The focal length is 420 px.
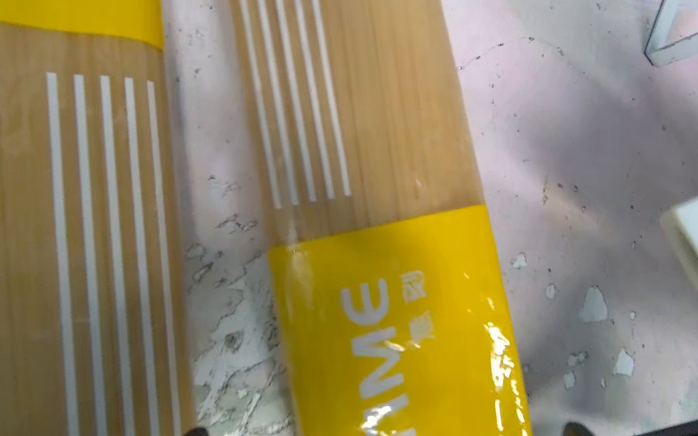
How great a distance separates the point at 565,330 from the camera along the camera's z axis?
203 mm

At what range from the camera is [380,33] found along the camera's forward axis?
0.151m

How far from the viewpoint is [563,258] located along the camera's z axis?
20.7 centimetres

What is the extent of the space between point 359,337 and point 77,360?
7.2cm

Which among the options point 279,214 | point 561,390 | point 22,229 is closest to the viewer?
point 22,229

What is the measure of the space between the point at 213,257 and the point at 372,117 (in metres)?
0.068

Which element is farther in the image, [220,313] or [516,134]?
[516,134]

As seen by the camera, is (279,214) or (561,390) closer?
(279,214)

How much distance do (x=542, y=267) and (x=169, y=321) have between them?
0.537 feet

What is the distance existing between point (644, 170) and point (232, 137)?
0.773 ft

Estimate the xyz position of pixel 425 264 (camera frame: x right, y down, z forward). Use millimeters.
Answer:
(26, 15, 140)

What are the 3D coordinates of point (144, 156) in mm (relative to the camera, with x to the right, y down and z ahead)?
(-55, -16, 120)

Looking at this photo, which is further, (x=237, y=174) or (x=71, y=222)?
(x=237, y=174)

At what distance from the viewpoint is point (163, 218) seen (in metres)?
0.121

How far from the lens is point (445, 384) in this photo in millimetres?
135

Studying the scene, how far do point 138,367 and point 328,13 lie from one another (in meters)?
0.115

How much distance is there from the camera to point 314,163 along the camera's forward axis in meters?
0.138

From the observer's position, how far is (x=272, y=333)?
14.4 centimetres

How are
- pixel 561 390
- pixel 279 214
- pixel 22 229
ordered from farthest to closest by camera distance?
pixel 561 390 > pixel 279 214 > pixel 22 229

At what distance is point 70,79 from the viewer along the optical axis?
0.382ft

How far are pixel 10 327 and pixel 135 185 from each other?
4.0cm

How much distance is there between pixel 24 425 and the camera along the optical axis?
107mm

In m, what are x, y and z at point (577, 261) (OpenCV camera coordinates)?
(0.119, 0.021, 0.210)
